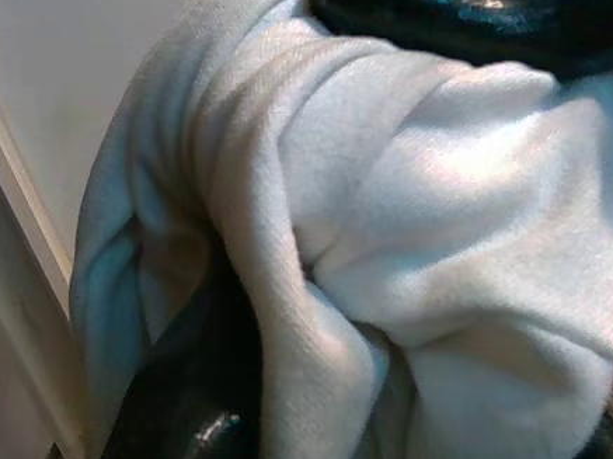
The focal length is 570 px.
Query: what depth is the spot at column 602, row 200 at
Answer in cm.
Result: 6.0 cm.
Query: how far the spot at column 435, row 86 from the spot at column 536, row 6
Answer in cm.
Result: 1.7 cm.
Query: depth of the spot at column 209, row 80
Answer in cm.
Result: 7.3 cm.
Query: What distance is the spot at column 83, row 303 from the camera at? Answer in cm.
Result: 10.2 cm.
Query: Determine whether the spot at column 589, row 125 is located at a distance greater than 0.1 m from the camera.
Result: No.
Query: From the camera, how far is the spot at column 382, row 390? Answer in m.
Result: 0.065 m.
